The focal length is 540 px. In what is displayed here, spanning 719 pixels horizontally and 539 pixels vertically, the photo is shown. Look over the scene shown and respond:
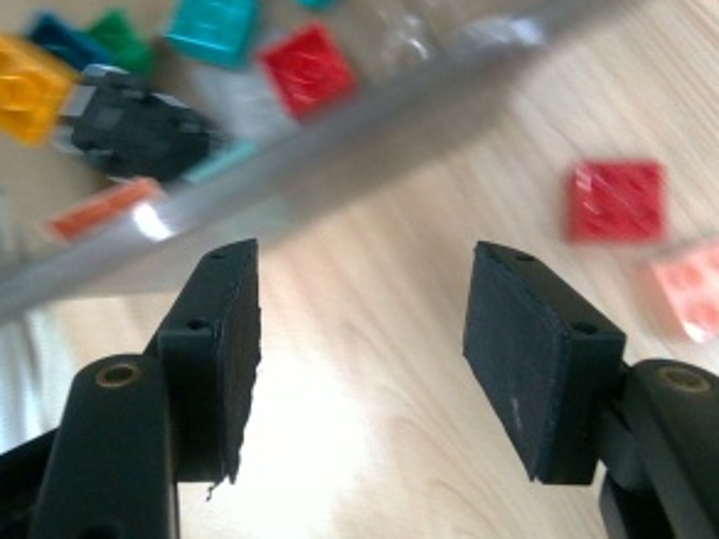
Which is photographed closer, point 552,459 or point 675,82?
point 552,459

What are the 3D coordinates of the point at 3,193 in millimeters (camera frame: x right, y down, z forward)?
(-188, -40, 264)

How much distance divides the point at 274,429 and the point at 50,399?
11.5cm

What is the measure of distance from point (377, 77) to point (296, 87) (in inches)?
1.70

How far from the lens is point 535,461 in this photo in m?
0.082

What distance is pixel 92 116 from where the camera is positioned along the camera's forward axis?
0.209 metres

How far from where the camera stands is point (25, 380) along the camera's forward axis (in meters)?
0.254

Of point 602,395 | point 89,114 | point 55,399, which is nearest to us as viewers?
point 602,395

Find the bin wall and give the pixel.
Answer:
(321,175)

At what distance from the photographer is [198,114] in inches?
9.11

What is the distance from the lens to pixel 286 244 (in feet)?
0.817

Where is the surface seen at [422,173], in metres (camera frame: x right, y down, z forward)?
(0.028, -0.044, 0.248)

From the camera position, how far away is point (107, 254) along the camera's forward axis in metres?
0.122

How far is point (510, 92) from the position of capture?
24.9cm

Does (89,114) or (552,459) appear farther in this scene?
(89,114)

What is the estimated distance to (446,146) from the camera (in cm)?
24.8

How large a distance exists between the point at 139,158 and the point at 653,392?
0.207m

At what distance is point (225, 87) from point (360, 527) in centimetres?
21.3
